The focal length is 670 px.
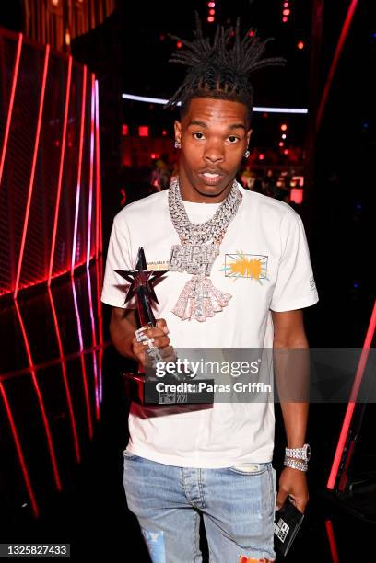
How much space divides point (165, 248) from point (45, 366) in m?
3.78

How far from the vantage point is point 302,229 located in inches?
71.3

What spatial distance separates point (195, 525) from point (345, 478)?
6.10 feet

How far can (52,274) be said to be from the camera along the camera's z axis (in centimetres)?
1114

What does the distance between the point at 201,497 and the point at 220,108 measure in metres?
1.03

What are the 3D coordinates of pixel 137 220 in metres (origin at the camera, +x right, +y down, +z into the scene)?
(-0.14, -0.17, 1.88)

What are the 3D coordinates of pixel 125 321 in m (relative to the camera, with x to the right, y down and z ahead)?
(-0.18, 0.12, 1.96)

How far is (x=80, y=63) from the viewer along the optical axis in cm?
1221

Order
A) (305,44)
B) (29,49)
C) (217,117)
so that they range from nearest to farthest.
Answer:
(217,117), (29,49), (305,44)

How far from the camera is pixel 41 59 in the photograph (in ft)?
32.4

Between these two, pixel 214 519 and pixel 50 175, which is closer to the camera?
pixel 214 519

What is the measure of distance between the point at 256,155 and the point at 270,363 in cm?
1471

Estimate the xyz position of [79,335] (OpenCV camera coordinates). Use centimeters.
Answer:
(-108, 54, 665)

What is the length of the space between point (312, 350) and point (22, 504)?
11.9 feet

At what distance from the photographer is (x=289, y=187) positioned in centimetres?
1695

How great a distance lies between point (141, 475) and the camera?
1.81 metres

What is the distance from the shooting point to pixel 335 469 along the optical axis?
352cm

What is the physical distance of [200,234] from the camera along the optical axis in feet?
5.90

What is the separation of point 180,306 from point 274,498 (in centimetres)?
59

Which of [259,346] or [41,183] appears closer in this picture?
[259,346]

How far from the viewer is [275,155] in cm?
1622

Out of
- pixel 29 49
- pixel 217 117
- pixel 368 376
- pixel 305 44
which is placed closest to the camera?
pixel 217 117

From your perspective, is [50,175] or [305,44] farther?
[305,44]
